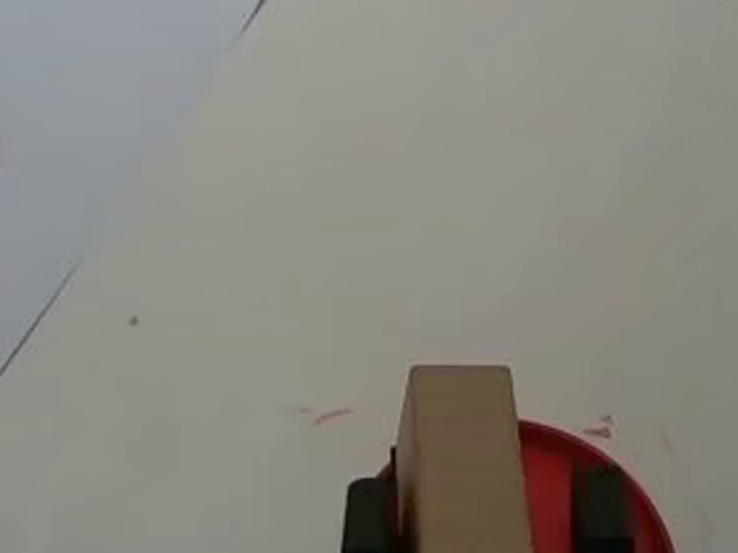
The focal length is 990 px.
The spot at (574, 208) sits 10.4 inches from the camera.
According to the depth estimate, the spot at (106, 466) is 8.1 inches from the camera.
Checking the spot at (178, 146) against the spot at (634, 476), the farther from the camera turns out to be the spot at (178, 146).
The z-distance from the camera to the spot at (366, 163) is 10.5 inches.
